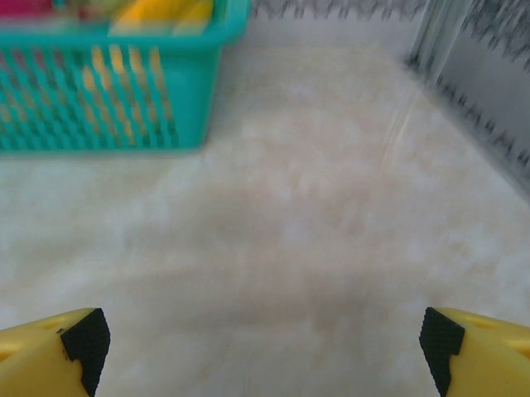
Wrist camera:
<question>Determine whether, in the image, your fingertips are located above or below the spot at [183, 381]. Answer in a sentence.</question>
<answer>The fingertips appear above the spot at [183, 381] in the image.</answer>
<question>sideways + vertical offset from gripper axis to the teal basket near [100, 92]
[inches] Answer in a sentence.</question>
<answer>Aligning the claw with the teal basket near [100, 92] in the gripper frame takes 4.1 inches to the left and 1.8 inches up.</answer>
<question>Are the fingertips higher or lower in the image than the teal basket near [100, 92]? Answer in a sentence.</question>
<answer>The fingertips are lower in the image.</answer>
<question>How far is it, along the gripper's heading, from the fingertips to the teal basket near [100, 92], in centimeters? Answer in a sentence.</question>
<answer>Depth-wise, along the approach, the teal basket near [100, 92] lies in front of the fingers by 14.4 centimeters.</answer>
